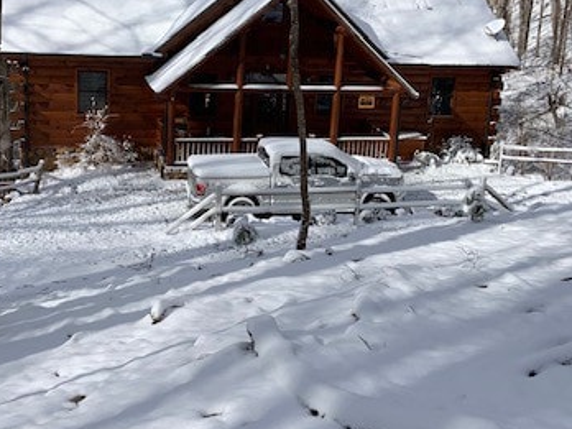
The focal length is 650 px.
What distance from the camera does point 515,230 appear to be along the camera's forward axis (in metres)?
11.1

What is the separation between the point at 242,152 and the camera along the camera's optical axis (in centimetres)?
1888

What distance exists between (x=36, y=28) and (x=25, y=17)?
624mm

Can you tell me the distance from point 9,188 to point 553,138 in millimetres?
22287

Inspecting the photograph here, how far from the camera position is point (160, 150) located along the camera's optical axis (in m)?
19.5

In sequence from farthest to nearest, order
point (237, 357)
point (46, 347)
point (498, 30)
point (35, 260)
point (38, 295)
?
1. point (498, 30)
2. point (35, 260)
3. point (38, 295)
4. point (46, 347)
5. point (237, 357)

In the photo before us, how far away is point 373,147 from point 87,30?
31.3 feet

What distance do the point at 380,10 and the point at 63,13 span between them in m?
10.8

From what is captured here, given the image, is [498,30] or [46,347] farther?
[498,30]

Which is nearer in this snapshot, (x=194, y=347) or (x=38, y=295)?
(x=194, y=347)

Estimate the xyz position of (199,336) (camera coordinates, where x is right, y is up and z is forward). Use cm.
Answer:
(-88, -123, 663)

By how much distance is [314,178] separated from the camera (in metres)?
14.1

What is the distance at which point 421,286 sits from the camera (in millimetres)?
7240

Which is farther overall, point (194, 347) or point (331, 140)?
point (331, 140)

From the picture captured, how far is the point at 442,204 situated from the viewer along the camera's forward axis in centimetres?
1376

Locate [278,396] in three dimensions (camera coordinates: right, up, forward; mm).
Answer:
(-54, -1267, 4609)

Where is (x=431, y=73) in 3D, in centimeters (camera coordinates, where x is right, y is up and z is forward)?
(493, 481, 2176)

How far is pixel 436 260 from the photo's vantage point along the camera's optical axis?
9368 millimetres

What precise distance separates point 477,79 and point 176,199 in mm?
11994

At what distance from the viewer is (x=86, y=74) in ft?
64.2

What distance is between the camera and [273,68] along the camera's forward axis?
20.0 metres

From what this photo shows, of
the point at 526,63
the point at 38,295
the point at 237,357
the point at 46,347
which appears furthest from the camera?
the point at 526,63

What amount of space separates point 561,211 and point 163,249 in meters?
7.88
